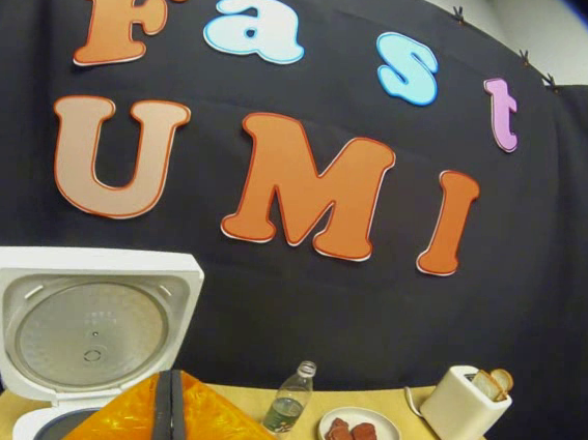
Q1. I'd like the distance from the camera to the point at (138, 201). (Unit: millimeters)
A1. 600 millimeters.

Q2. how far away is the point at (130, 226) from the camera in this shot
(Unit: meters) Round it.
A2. 0.60 meters.

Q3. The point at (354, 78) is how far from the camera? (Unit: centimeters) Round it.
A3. 71 centimeters.

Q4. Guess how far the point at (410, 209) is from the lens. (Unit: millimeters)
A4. 764 millimeters.

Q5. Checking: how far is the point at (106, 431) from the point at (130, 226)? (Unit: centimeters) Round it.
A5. 60 centimeters.

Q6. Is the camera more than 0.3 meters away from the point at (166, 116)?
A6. Yep.

